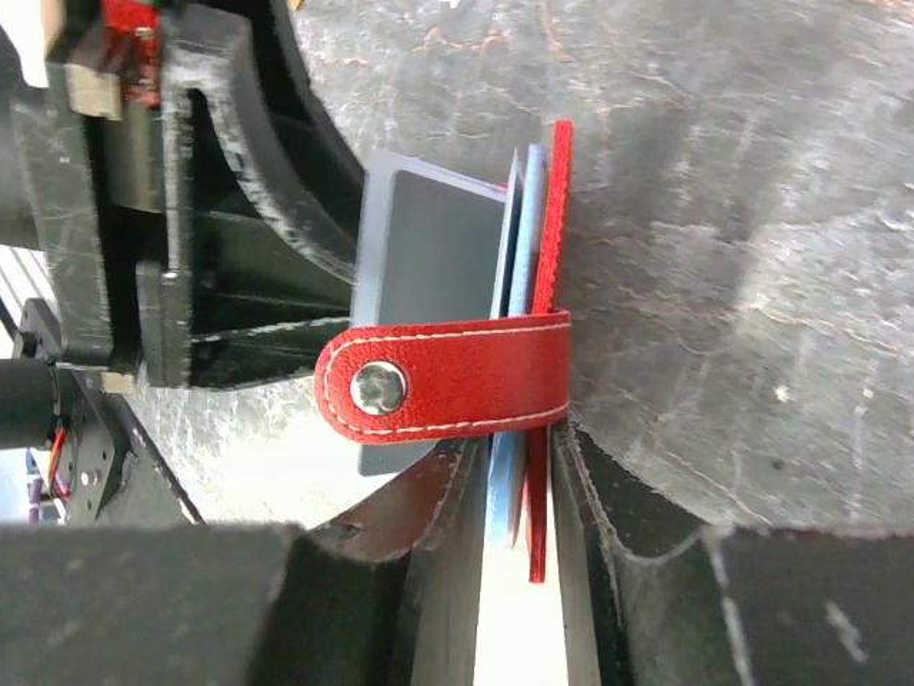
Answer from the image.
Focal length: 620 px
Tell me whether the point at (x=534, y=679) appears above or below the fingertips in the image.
below
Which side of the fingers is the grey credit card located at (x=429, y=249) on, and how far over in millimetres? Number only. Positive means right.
-23
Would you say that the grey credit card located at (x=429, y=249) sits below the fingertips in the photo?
no
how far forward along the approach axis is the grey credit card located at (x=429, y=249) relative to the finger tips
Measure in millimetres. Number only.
38
